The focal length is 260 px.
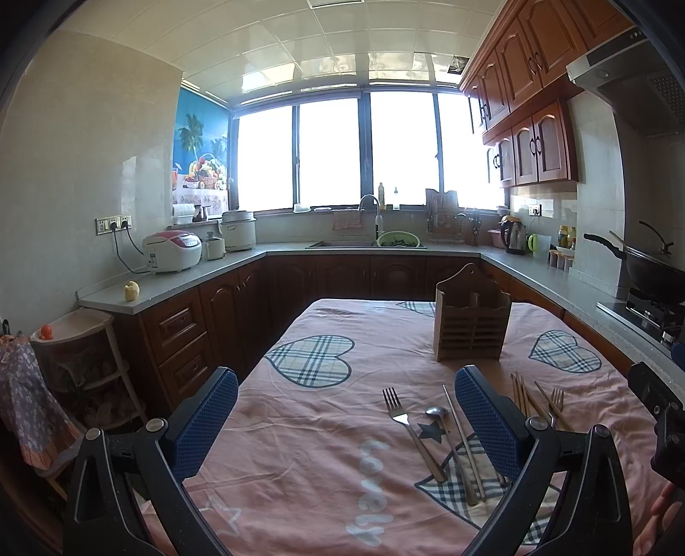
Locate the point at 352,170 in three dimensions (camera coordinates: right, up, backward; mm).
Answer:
(44, 1081, -2165)

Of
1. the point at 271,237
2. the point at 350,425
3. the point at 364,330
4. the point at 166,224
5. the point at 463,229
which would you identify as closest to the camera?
the point at 350,425

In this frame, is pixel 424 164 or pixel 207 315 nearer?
pixel 207 315

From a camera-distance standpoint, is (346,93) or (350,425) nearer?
(350,425)

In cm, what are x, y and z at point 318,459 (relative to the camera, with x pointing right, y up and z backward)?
(-3.5, -20.4, -27.6)

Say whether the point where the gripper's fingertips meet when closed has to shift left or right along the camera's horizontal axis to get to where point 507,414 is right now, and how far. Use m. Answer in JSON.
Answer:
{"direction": "right", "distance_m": 0.053}

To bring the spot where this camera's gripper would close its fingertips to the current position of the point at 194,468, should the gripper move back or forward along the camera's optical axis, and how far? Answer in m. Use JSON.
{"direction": "back", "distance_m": 0.068}

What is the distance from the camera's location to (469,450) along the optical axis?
266mm

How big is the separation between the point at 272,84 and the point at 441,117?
1.58 metres

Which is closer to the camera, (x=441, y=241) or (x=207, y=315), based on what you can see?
(x=207, y=315)

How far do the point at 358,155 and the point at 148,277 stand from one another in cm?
190.6

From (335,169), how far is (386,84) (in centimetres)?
96.9

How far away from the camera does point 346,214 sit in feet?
6.85

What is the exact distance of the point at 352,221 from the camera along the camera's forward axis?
2088 mm

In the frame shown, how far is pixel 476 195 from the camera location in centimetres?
202.8

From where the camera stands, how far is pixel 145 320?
0.74 meters

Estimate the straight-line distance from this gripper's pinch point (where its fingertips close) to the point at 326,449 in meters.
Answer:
0.23

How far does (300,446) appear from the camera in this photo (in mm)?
294

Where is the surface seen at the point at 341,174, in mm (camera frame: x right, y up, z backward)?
(-54, 1053, -2189)

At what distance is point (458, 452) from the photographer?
0.873 feet

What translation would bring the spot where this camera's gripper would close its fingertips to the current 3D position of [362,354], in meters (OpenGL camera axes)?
(0.031, -0.090, -0.394)

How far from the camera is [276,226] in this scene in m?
2.26

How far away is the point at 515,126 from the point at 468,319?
5.140ft

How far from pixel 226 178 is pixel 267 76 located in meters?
1.07

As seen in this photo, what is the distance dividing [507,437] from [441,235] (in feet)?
6.51

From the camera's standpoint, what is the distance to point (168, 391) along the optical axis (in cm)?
82.4

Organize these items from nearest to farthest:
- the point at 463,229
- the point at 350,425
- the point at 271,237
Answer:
1. the point at 350,425
2. the point at 463,229
3. the point at 271,237
